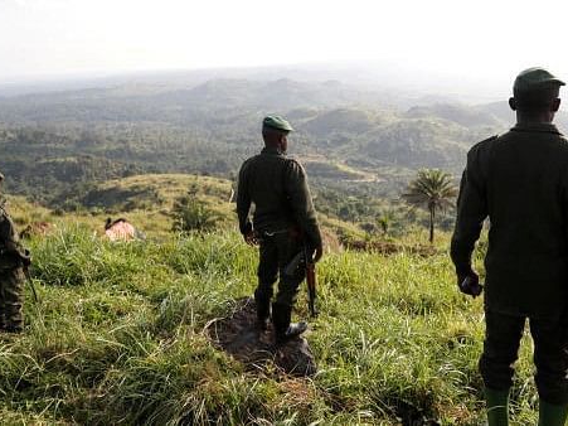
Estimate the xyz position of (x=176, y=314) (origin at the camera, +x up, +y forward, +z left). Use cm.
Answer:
(-105, 545, 111)

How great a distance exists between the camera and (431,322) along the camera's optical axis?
6.02 meters

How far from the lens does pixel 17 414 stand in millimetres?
4047

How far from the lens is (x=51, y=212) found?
3564 centimetres

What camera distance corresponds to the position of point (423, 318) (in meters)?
6.38

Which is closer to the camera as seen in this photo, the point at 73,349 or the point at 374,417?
the point at 374,417

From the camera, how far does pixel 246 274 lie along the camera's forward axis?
24.7 feet

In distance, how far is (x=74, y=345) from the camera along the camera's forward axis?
5058 millimetres

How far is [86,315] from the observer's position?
6.11 metres

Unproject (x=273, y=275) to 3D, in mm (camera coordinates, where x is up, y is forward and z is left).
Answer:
(-637, 5315, 101)

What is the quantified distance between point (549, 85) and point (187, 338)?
3613mm

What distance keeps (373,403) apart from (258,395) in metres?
0.93

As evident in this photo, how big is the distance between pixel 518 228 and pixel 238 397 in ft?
7.89

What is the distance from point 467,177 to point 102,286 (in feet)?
17.7

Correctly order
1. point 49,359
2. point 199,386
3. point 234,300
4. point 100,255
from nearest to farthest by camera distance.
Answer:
point 199,386 → point 49,359 → point 234,300 → point 100,255

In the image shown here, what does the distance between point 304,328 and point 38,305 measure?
10.2 ft

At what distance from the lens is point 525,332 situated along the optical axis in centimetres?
551

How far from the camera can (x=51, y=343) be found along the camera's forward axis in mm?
5046

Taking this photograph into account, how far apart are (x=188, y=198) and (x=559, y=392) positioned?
59.7m

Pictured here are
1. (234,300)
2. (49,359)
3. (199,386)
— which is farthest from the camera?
(234,300)

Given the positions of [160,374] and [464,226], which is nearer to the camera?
[464,226]

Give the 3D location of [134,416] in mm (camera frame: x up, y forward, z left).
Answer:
(-1606, 4150, 1181)
